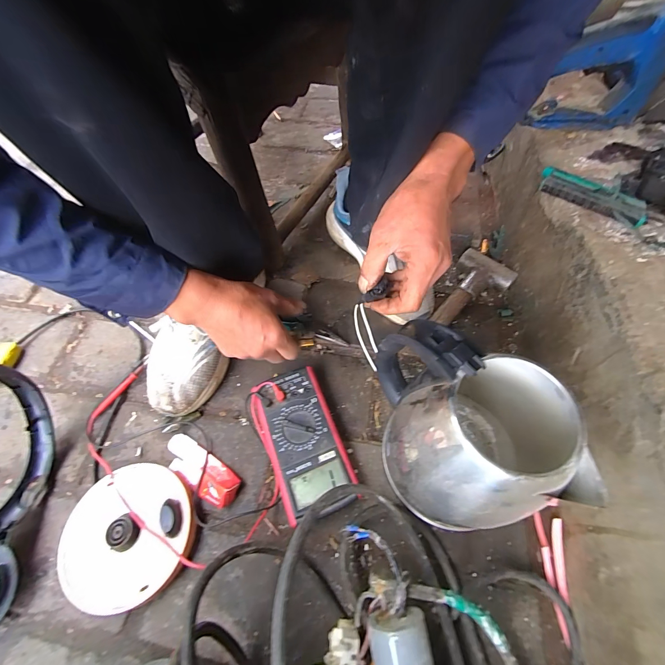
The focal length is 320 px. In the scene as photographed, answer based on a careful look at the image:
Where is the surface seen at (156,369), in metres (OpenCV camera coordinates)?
(-0.243, 0.051, 0.441)

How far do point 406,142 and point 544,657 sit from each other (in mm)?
518

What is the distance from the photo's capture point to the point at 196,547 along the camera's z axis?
0.373 meters

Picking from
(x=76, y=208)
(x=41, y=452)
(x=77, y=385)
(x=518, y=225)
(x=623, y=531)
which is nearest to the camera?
(x=76, y=208)

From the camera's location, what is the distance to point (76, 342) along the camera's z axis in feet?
1.708

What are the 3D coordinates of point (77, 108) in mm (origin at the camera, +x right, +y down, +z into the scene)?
(-142, -125, 178)

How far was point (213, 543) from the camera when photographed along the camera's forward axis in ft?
1.238

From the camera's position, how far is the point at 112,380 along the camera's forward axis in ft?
1.586

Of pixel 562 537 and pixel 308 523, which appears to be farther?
pixel 562 537

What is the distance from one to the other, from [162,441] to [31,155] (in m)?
0.341

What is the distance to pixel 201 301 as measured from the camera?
322 millimetres

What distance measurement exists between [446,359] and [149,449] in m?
0.403

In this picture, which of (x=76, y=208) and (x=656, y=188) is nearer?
(x=76, y=208)

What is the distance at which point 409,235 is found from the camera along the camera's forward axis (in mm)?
295

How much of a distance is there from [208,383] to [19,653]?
330 mm

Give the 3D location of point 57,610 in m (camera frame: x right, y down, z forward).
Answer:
(-0.303, 0.306, 0.352)

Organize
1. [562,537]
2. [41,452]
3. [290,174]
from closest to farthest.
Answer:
[562,537] < [41,452] < [290,174]

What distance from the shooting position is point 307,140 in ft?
2.676

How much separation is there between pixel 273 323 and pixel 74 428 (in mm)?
341

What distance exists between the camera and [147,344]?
1.655ft

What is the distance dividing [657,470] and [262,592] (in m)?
0.397

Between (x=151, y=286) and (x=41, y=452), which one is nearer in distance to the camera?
(x=151, y=286)

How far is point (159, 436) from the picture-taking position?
1.431 ft
